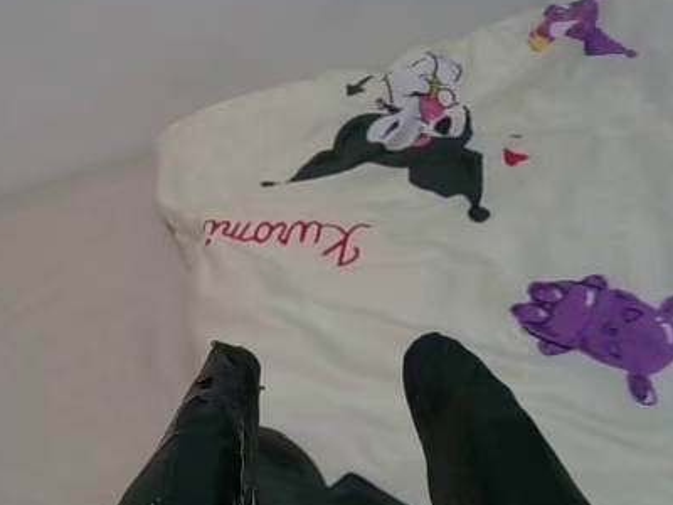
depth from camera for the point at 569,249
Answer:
Estimated at 54.8 cm.
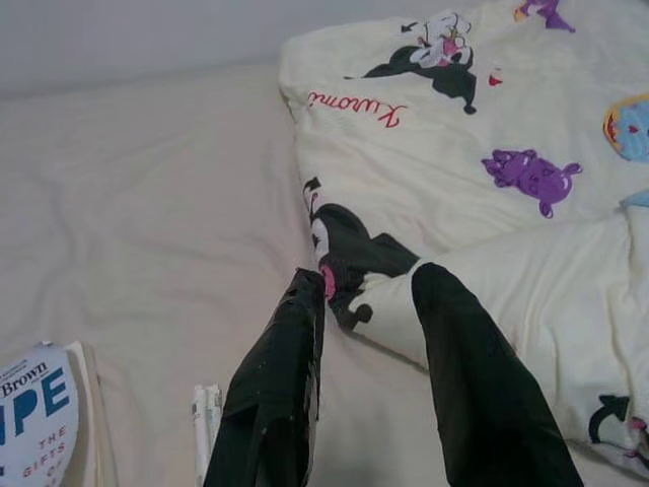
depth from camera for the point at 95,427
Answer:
Estimated at 38.7 cm.
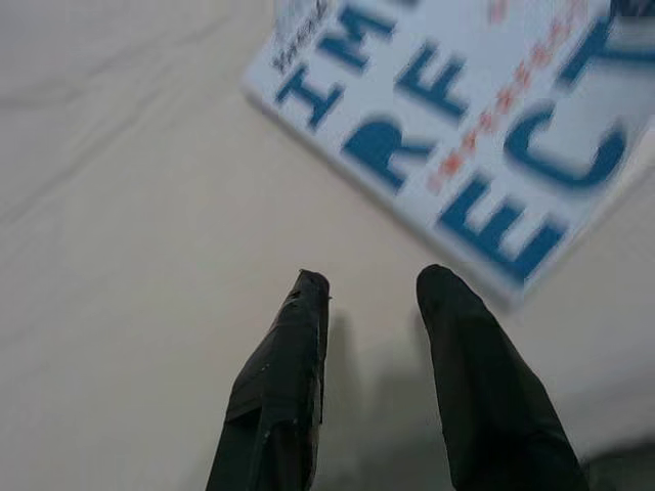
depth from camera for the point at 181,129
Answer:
Estimated at 25.3 cm.
